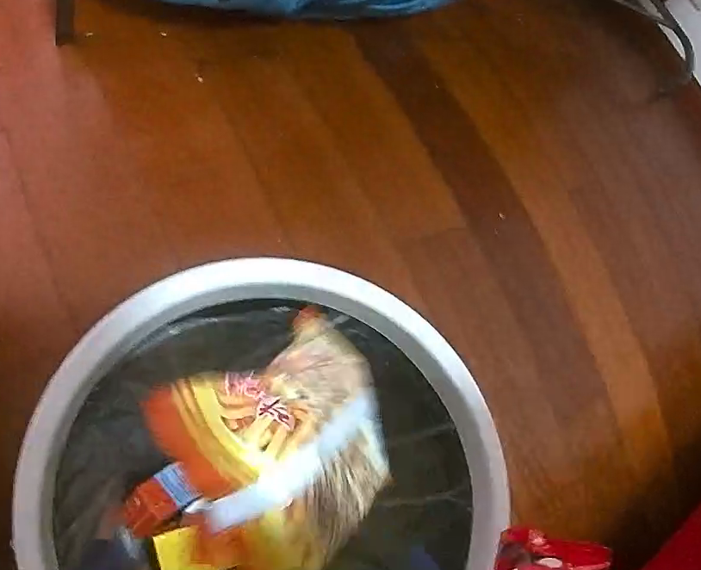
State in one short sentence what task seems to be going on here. Rubbish, such as a colourful food packet, seems to be being thrown away.
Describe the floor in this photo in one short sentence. The floor is made of reddish-brown wooden planks.
Compare the depth of the white round bin near [484, 426] and the surface at [614, 153]; which is closer to the camera? white round bin near [484, 426]
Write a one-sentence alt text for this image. A round, white-rimmed bin with a dark liner holds a blurry orange and yellow packet and other colourful items, seen from above.
